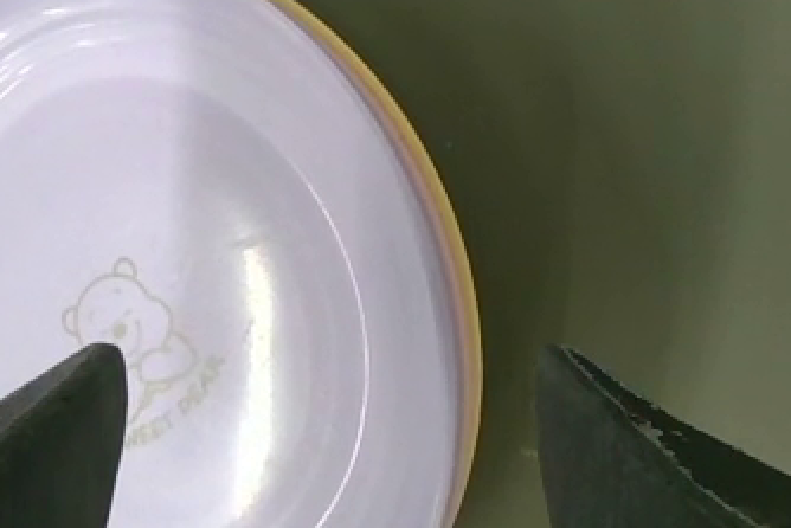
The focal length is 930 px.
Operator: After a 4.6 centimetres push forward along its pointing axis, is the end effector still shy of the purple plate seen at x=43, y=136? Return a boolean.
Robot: True
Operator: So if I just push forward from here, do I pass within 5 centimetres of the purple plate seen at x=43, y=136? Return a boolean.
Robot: False
